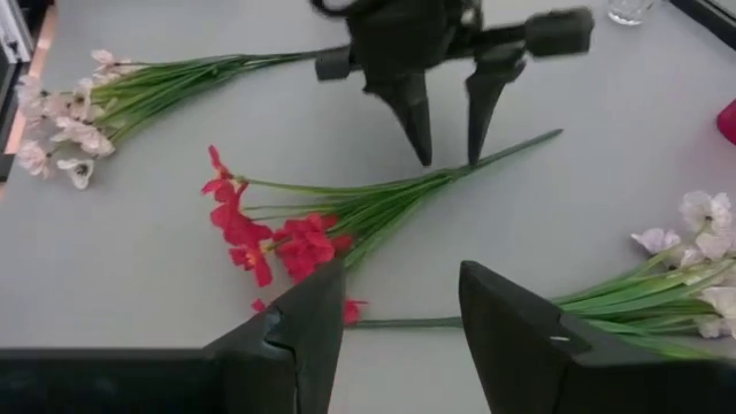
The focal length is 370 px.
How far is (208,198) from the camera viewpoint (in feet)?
0.948

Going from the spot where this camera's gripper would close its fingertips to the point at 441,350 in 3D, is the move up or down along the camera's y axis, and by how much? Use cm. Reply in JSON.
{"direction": "down", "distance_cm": 6.9}

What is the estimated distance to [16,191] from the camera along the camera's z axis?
0.957ft

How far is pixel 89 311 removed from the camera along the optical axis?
24.1 centimetres

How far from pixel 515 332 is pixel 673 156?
1.121ft

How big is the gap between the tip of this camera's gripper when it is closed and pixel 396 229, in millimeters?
166

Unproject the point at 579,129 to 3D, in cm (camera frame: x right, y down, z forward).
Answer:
(18.8, -7.1, 33.3)

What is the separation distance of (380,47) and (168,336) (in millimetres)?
216

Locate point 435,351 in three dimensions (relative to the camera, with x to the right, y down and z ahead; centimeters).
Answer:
(4.0, 8.8, 22.8)

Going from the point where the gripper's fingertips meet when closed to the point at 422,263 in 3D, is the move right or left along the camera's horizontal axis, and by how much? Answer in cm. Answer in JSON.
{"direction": "right", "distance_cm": 2.6}

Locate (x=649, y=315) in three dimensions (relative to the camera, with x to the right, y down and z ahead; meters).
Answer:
(0.174, 0.066, 0.229)

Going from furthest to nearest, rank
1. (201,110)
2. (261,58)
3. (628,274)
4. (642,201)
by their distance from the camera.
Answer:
(261,58), (201,110), (642,201), (628,274)

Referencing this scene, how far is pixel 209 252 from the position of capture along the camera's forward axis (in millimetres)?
264

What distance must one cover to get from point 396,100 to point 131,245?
8.52 inches

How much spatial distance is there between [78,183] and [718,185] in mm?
517

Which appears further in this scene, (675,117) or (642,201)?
(675,117)

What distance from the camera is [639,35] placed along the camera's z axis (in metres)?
0.410

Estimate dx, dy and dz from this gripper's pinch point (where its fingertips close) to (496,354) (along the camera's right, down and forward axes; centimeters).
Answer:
(1.7, 1.4, -2.7)

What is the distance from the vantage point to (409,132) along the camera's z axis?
27.6cm

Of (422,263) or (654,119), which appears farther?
(654,119)

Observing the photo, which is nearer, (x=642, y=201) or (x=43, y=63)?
(x=642, y=201)

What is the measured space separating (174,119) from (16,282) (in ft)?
0.551

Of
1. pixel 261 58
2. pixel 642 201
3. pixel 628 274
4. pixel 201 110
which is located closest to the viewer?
pixel 628 274

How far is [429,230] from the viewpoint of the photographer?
0.900 feet

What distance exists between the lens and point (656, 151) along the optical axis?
0.319 metres

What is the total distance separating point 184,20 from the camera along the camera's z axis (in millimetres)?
409

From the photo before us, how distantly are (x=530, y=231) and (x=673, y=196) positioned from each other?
0.418 ft
